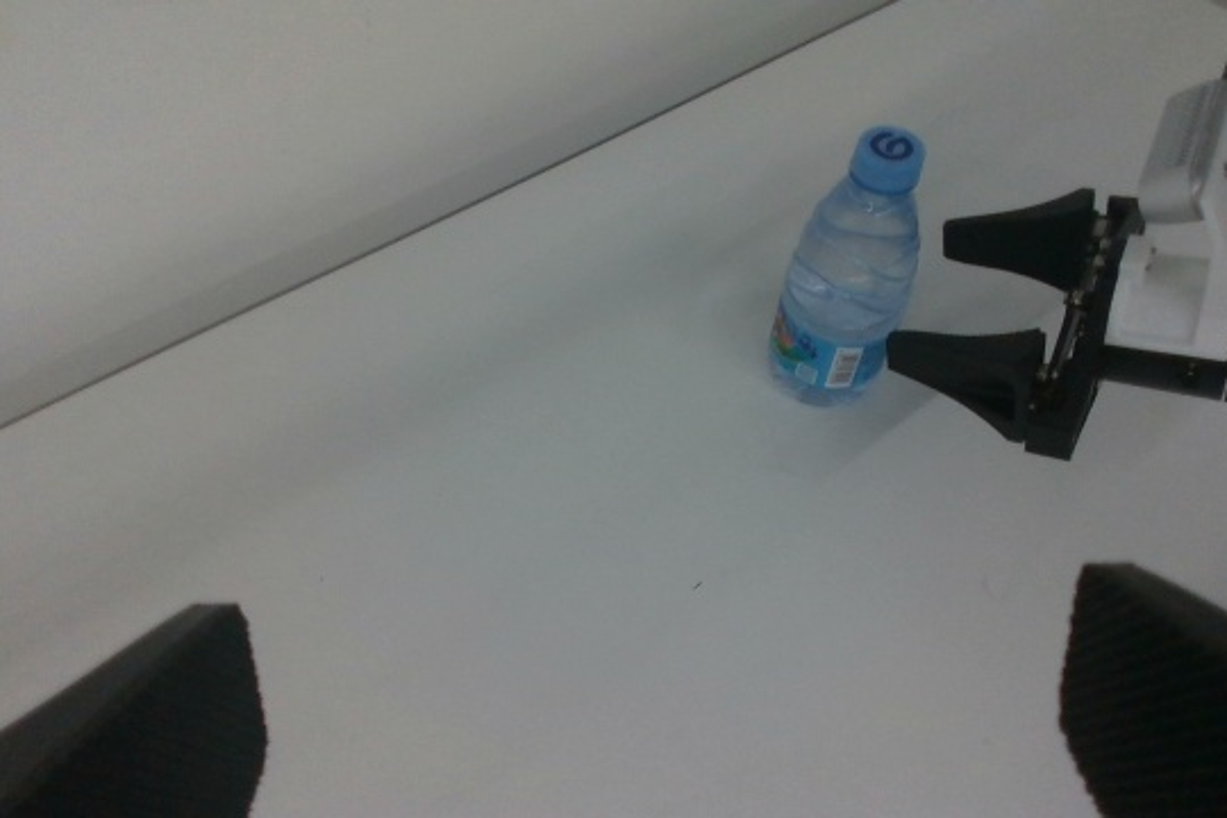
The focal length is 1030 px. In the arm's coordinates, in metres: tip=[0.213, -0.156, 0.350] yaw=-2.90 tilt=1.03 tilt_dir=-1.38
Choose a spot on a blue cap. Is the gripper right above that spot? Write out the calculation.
Blue cap: pixel (887, 157)
Where the gripper would land: below the image
Gap right in the image ≈ 0.133 m
Gap up in the image ≈ 0.312 m
Image right, in the arm's axes = (cos(yaw), sin(yaw)) = (cos(-2.90), sin(-2.90)) = (-0.971, -0.239)
Image up, in the arm's axes = (-sin(yaw), cos(yaw)) = (0.239, -0.971)
Move = gap right · image right + gap up · image up = 0.133 · (-0.971, -0.239) + 0.312 · (0.239, -0.971) = (-0.055, -0.335) m
Target = tip + move = (0.213, -0.156) + (-0.055, -0.335) = (0.158, -0.491) m
Length of the move = √((-0.055)² + (-0.335)²) = 0.339 m
Lined up (within 0.02 m)? 0.339 ≥ 0.02, so no
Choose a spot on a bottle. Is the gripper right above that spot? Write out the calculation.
Bottle: pixel (853, 264)
Where the gripper would land: below the image
Gap right in the image ≈ 0.129 m
Gap up in the image ≈ 0.304 m
Image right, in the arm's axes = (cos(yaw), sin(yaw)) = (cos(-2.90), sin(-2.90)) = (-0.971, -0.239)
Image up, in the arm's axes = (-sin(yaw), cos(yaw)) = (0.239, -0.971)
Move = gap right · image right + gap up · image up = 0.129 · (-0.971, -0.239) + 0.304 · (0.239, -0.971) = (-0.053, -0.326) m
Target = tip + move = (0.213, -0.156) + (-0.053, -0.326) = (0.160, -0.482) m
Length of the move = √((-0.053)² + (-0.326)²) = 0.330 m
Lined up (within 0.02 m)? 0.330 ≥ 0.02, so no
